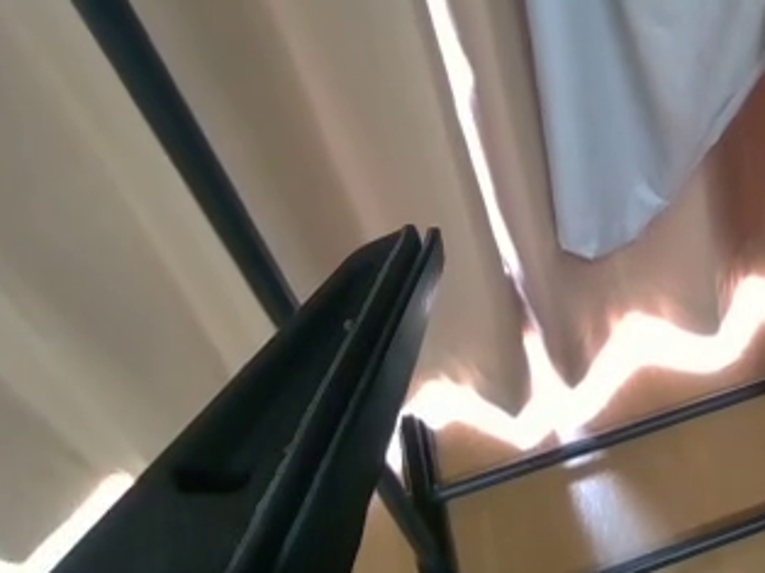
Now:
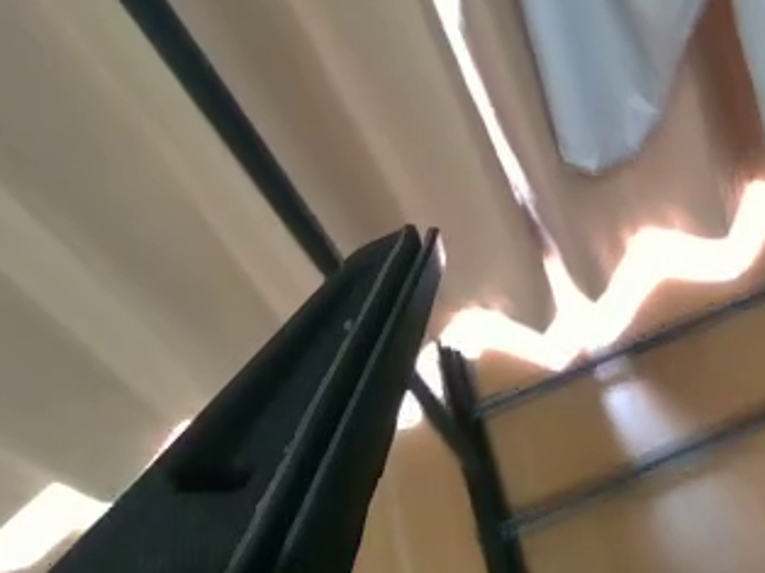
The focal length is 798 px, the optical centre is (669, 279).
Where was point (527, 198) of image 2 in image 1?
[516, 275]
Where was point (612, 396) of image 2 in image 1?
[581, 487]
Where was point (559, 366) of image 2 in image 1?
[527, 448]
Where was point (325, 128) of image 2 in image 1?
[310, 188]
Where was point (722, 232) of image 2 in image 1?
[712, 326]
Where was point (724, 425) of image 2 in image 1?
[698, 531]
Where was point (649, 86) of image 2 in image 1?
[661, 180]
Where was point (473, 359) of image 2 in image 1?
[439, 432]
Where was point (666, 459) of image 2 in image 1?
[633, 563]
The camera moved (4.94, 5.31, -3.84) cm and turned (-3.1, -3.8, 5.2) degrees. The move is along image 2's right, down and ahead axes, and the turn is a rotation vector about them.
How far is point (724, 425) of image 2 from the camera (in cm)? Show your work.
Match in image 1: (698, 531)
Lens distortion: small
Corrected for the turn = (698, 531) rotated by (3.1, 3.8, -5.2) degrees = (771, 480)
Disparity in y = 480 − 425 = 55 px
Pixels from centre = 480 − 279 = 201 px
Depth = (focal length × move down − pixels from centre × move ahead) ÷ disparity = (798 × 5.31 − 201 × (-3.84)) ÷ 55 = (4237.38 − (-771.84)) ÷ 55 = 5009.22 ÷ 55 = 91.1 cm
